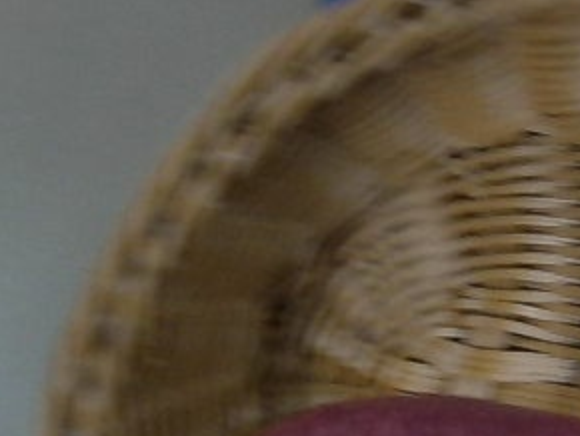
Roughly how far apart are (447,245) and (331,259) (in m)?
0.032

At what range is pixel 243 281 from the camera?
0.242 meters

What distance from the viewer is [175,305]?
228 millimetres

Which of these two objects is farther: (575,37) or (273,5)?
(273,5)

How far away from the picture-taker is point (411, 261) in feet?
0.825

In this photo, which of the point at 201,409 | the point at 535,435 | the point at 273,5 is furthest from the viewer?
the point at 273,5

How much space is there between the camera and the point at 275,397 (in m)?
0.251

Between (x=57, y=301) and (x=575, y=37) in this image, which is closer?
(x=575, y=37)

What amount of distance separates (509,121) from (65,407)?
5.16 inches

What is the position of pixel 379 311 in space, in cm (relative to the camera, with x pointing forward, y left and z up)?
(25.2, -2.4, -2.5)

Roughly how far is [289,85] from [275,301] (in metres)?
0.065

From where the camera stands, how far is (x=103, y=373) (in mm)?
215

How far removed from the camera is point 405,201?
0.250 metres

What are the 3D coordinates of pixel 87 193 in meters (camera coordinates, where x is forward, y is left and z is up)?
(0.275, 0.058, 0.007)

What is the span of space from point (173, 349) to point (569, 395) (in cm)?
10.6

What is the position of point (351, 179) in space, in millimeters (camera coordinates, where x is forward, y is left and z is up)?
(243, -16, 10)

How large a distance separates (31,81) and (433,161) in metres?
0.119

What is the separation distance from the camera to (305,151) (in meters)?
0.231

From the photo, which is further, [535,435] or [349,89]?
[349,89]

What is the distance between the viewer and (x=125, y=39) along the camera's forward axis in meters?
0.277

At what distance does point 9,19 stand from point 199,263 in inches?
4.09

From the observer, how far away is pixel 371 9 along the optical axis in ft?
0.672

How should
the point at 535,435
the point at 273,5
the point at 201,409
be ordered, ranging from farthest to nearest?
the point at 273,5, the point at 201,409, the point at 535,435
